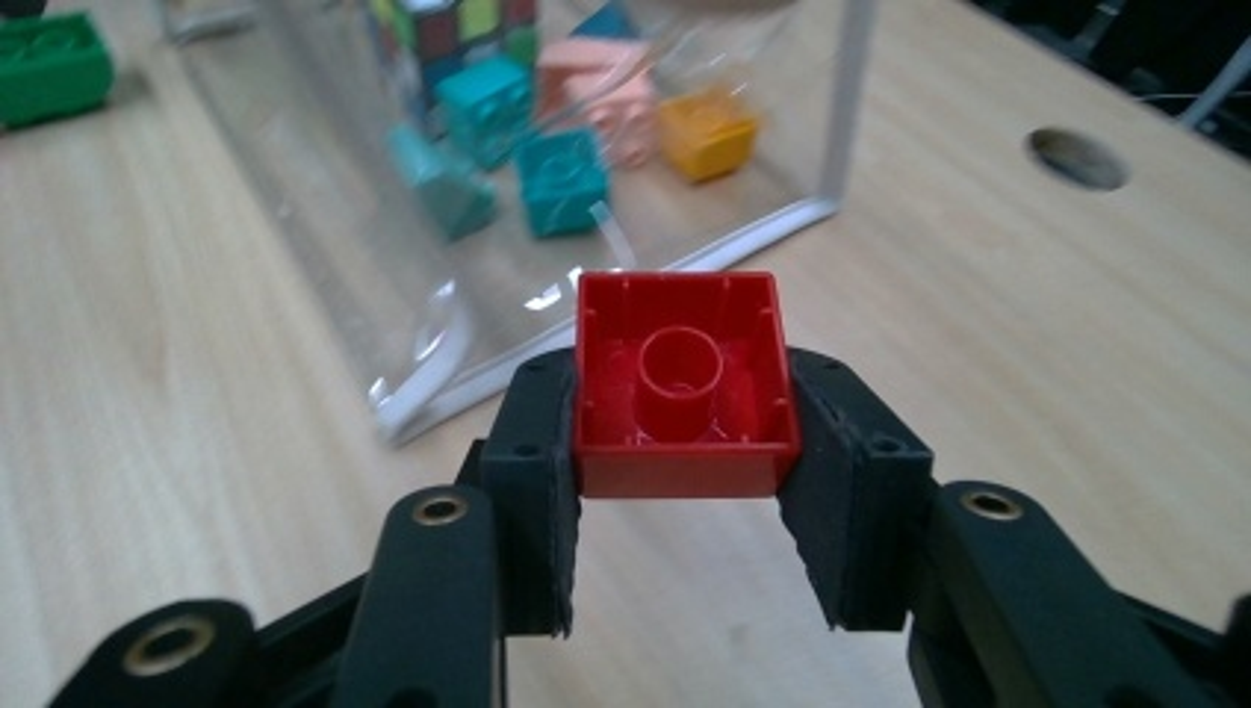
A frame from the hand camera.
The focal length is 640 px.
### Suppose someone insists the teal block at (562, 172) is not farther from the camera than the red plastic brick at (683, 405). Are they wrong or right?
Wrong.

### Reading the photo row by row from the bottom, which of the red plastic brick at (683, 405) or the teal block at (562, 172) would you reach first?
The red plastic brick.

